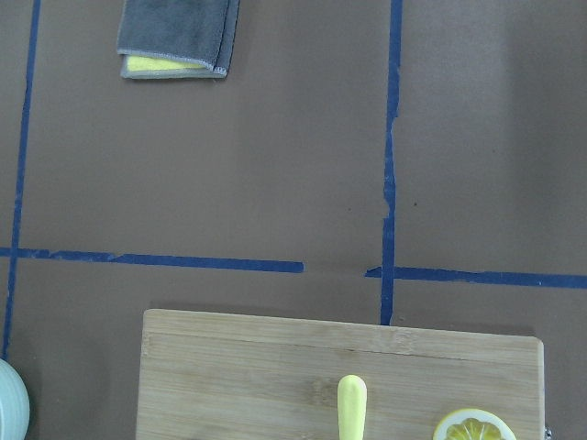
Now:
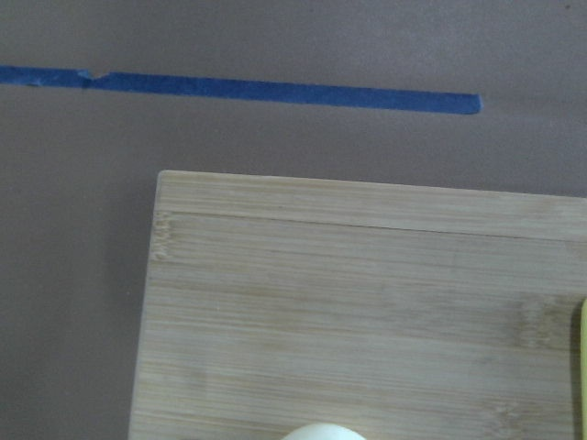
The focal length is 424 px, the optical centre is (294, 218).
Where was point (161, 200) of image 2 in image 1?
[145, 326]
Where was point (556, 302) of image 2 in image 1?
[329, 381]
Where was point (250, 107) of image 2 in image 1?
[189, 271]
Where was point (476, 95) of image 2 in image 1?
[301, 262]
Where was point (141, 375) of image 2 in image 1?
[139, 413]
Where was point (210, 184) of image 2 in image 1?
[166, 318]
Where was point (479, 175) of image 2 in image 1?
[303, 307]
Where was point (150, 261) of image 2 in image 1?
[141, 357]
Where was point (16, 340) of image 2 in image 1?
[87, 392]
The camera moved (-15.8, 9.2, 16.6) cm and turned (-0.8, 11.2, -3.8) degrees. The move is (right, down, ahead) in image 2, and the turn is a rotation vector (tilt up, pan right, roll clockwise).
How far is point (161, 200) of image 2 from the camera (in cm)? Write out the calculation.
In image 1: (145, 326)
Lens distortion: small
With the camera's turn undone = (145, 326) rotated by (0.8, -11.2, 3.8) degrees = (37, 316)
Disparity in x = 37 - 161 = -124 px
Pixels from centre = 37 - 294 = -257 px
Depth = (focal length · move right - pixels from centre · move ahead) / disparity = (424 · (-15.8) - (-257) · 16.6) / (-124) = (-6699.2 - (-4266.2)) / (-124) = -2433 / (-124) = 19.6 cm
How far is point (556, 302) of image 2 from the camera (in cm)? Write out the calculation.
In image 1: (329, 381)
Lens distortion: small
With the camera's turn undone = (329, 381) rotated by (0.8, -11.2, 3.8) degrees = (235, 374)
Disparity in x = 235 - 556 = -321 px
Pixels from centre = 235 - 294 = -59 px
Depth = (focal length · move right - pixels from centre · move ahead) / disparity = (424 · (-15.8) - (-59) · 16.6) / (-321) = (-6699.2 - (-979.4)) / (-321) = -5719.8 / (-321) = 17.8 cm
